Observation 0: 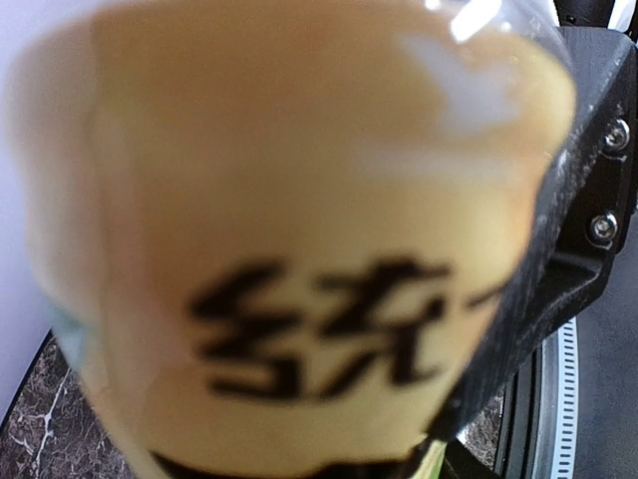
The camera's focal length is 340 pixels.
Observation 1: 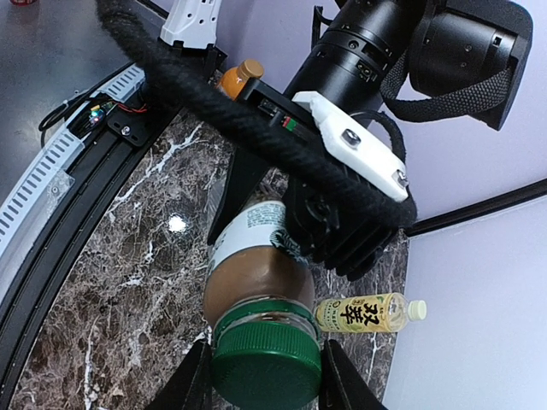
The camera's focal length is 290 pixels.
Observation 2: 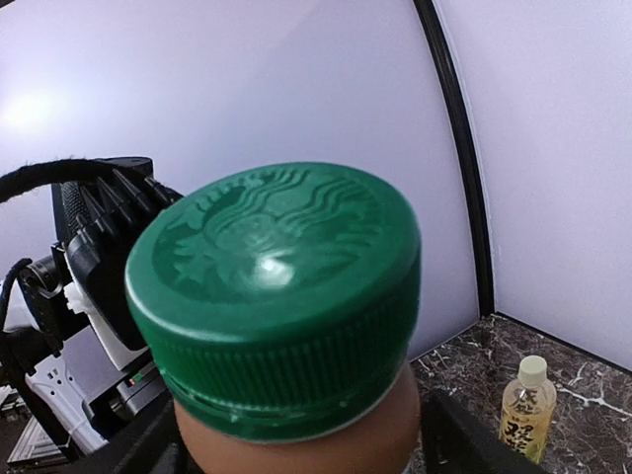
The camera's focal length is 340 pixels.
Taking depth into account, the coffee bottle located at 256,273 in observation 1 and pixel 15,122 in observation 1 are 17 in apart.
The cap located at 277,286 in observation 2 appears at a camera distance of 2 in.
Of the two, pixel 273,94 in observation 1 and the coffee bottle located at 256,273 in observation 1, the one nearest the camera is the coffee bottle located at 256,273 in observation 1.
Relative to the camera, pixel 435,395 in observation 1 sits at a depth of 19 in.
